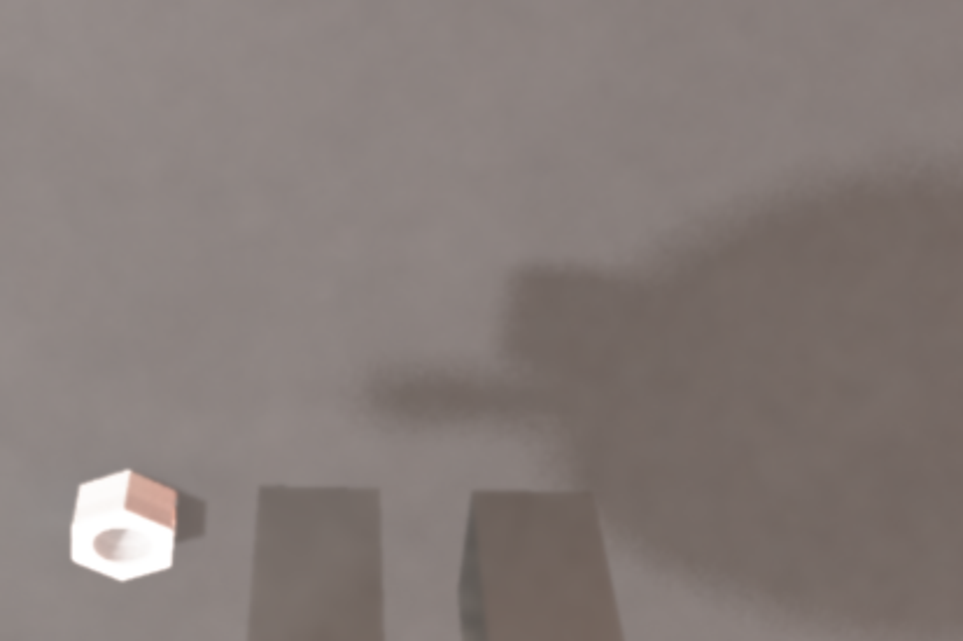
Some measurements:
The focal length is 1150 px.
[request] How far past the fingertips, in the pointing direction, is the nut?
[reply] approximately 4.4 cm
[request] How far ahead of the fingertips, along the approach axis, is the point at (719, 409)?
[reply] approximately 5.5 cm
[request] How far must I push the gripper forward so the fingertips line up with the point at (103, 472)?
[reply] approximately 5.2 cm
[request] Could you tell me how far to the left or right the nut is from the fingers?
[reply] 4.3 cm left
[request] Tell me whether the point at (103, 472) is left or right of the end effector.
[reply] left
